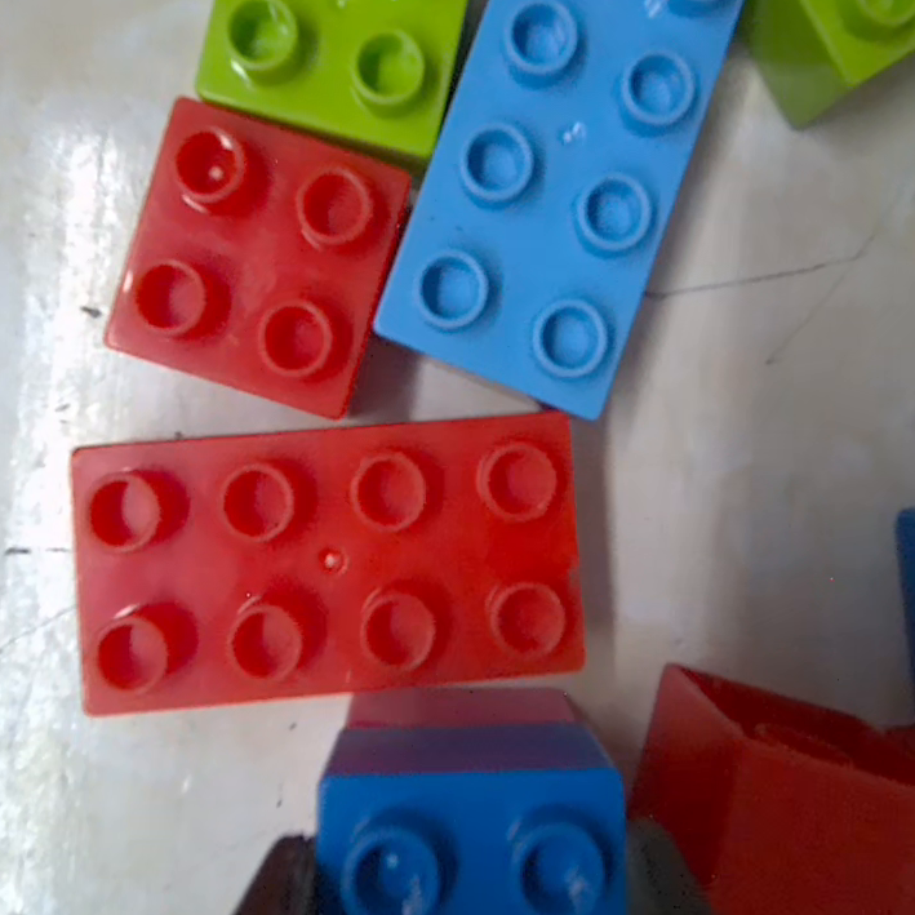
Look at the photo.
The breadth of the red square at (267, 234) is about 3.1 centimeters.
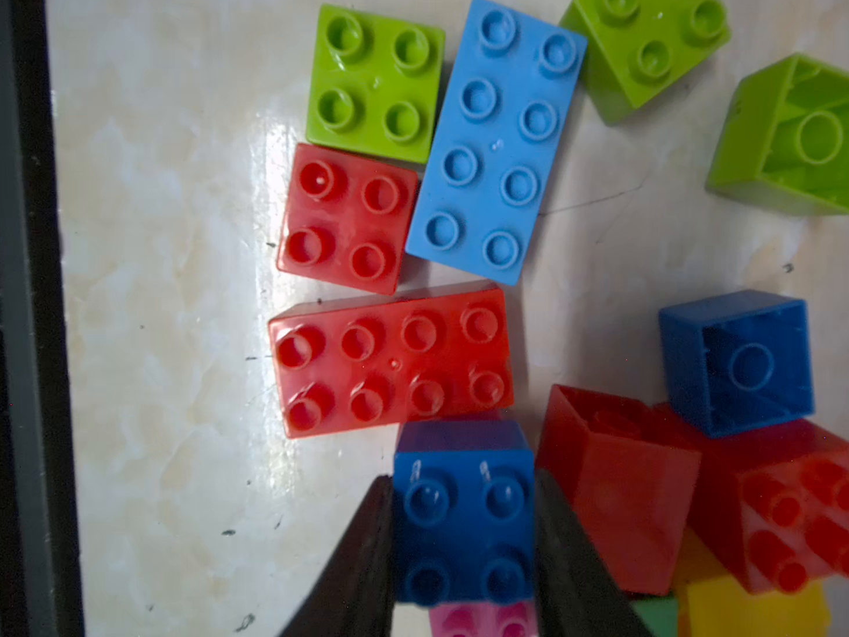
The breadth of the lime brick at (380, 58) is about 3.1 centimeters.
